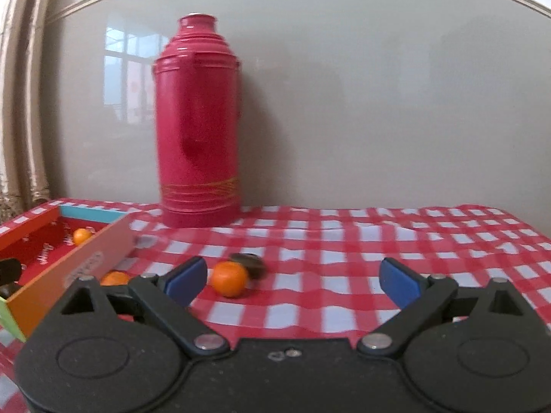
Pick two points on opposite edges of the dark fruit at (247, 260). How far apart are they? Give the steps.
Actual size ≈ 4.0 cm
Endpoints: (239, 252), (263, 276)
Size in the image = √((263 - 239)² + (276 - 252)²) = 34 px
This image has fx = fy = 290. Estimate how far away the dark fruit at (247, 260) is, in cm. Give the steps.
Depth = focal length × actual size / size in the image = 290 × 4.0 / 34 = 34.1 cm
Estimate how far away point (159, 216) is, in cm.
48.9
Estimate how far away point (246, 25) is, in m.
0.498
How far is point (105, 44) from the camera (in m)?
0.515
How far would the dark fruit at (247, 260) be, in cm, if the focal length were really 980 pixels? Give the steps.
Depth = focal length × actual size / size in the image = 980 × 4.0 / 34 = 115.3 cm
